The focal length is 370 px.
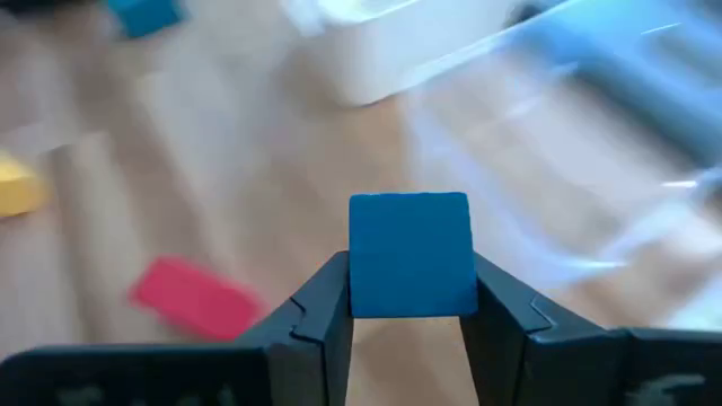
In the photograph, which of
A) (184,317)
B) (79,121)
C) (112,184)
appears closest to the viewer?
(184,317)

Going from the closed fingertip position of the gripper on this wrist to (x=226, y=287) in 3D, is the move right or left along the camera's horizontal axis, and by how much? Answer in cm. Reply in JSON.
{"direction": "left", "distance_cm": 8.8}

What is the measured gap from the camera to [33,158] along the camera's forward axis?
0.927 feet

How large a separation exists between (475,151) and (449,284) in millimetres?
211

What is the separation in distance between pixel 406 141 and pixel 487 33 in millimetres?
128

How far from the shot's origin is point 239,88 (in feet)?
1.04

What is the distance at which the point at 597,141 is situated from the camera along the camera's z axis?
0.28m

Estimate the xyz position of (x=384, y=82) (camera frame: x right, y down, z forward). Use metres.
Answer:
(0.013, -0.096, 0.291)

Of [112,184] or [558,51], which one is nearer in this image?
[112,184]

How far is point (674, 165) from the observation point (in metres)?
0.27

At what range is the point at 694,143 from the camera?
0.27 meters

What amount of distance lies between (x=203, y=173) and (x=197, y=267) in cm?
7.6

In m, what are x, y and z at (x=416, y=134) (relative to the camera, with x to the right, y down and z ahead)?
(0.038, -0.054, 0.287)

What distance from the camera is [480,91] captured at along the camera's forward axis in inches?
12.23

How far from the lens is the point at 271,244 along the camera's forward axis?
0.788 ft

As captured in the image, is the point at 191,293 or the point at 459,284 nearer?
the point at 459,284

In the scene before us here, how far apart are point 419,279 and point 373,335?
0.14m

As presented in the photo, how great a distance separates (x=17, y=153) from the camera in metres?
0.28

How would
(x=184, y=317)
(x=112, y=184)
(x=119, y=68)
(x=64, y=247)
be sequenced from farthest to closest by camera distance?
(x=119, y=68) > (x=112, y=184) > (x=64, y=247) > (x=184, y=317)

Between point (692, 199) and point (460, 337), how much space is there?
7.65 inches

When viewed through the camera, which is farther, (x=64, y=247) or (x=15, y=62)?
(x=15, y=62)

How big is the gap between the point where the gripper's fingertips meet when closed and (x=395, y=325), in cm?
11.6

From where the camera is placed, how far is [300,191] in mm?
262

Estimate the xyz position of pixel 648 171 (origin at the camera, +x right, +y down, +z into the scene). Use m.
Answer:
(0.204, -0.023, 0.264)

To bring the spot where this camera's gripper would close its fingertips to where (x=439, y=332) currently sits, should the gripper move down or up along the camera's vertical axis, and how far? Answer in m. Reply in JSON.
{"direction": "down", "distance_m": 0.055}

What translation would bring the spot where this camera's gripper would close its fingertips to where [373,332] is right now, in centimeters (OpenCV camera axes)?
(-0.7, 5.6, 10.2)

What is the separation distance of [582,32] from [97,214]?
416 millimetres
